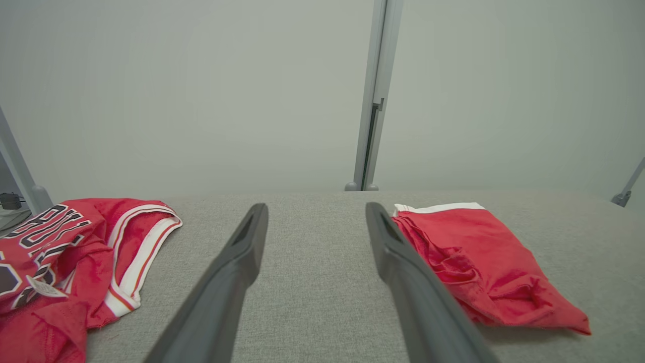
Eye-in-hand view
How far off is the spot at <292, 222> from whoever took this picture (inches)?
About 14.5 in
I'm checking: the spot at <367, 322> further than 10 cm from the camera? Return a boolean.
True
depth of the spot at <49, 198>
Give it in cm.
About 72.4 cm
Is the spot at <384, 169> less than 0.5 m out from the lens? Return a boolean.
False
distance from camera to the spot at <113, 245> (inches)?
About 11.4 in
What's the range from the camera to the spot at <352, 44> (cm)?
About 62.6 cm
